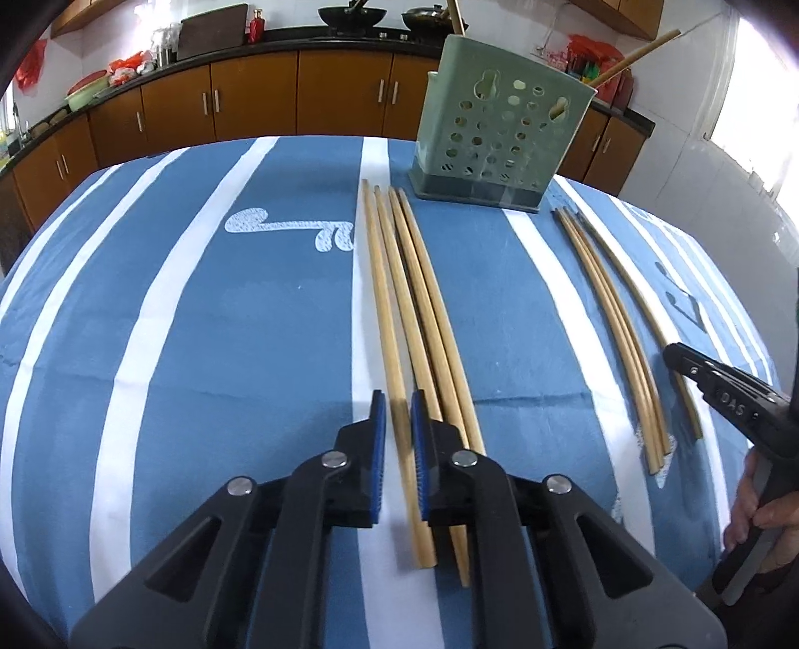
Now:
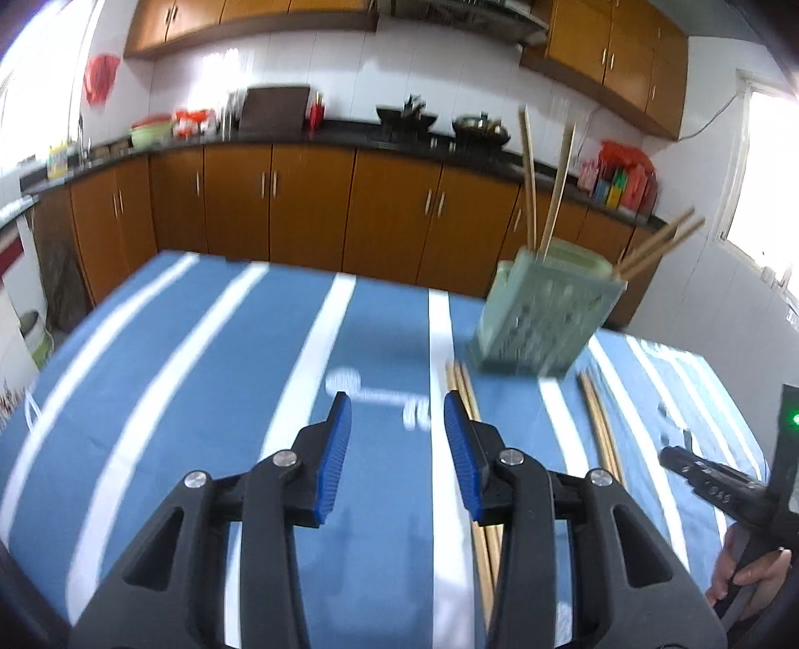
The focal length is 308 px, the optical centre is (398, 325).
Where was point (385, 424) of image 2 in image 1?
[294, 251]
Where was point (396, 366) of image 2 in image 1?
[314, 197]
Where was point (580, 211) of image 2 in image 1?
hidden
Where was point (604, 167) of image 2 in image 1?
[574, 59]
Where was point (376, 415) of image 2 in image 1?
[283, 242]
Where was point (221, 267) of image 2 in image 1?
[140, 163]
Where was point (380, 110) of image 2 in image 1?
[322, 10]
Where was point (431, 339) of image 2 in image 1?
[362, 170]
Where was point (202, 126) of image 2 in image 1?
[139, 69]
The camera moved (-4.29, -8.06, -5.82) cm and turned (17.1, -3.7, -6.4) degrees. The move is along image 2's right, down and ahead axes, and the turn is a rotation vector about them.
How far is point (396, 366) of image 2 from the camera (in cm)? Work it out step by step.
In image 1: (314, 197)
Lens distortion: too large to triangulate
Depth: about 31.3 cm
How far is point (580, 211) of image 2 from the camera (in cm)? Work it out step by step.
In image 1: hidden, so can't triangulate
Depth: about 130.4 cm
